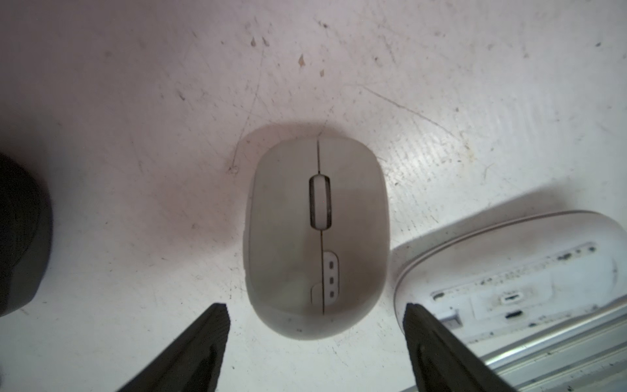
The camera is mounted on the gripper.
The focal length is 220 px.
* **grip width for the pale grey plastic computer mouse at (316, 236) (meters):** 0.058
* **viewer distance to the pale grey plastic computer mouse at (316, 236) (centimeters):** 8.3
